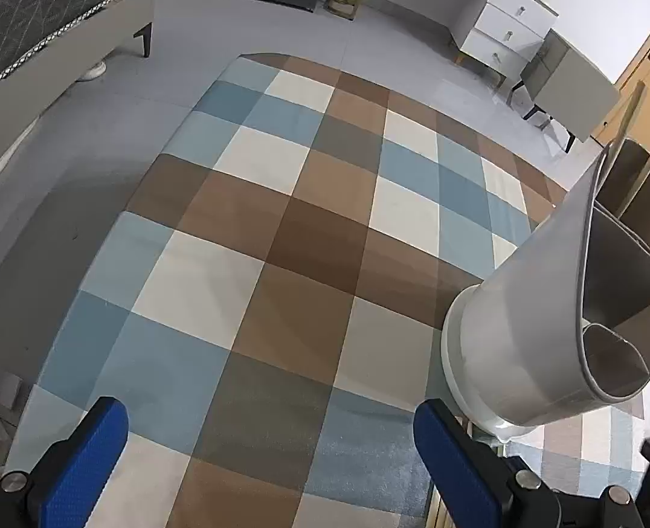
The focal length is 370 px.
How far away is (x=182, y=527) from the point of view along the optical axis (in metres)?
0.142

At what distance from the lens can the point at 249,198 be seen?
264 millimetres

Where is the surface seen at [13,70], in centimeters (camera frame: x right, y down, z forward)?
(-51.8, -36.8, 41.5)

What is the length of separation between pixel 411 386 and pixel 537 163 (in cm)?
148.5

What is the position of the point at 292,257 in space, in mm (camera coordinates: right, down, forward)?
(-21, -4, 248)

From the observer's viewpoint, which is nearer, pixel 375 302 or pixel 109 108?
pixel 375 302

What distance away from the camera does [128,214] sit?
0.739 ft

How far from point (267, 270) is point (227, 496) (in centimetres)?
13.8

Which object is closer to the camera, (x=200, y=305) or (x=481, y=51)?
(x=200, y=305)

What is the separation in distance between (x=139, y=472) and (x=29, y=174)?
750 mm

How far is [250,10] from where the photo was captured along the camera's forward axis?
1.292 meters

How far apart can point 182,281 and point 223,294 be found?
0.027m

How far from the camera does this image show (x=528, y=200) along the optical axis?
40.7 cm

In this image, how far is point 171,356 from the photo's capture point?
7.39 inches

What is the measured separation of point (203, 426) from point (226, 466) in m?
0.025

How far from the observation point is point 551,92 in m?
1.388

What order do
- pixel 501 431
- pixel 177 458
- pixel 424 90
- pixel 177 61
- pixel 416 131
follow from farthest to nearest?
pixel 424 90
pixel 177 61
pixel 416 131
pixel 501 431
pixel 177 458

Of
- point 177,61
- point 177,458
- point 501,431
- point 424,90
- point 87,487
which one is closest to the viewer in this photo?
point 87,487

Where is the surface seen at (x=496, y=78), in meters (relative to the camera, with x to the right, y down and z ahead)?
(0.972, -1.030, 1.714)

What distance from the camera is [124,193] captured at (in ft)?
2.097

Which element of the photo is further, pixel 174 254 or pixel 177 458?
pixel 174 254

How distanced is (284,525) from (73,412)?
12.9cm

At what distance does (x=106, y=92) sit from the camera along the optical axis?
78.2cm
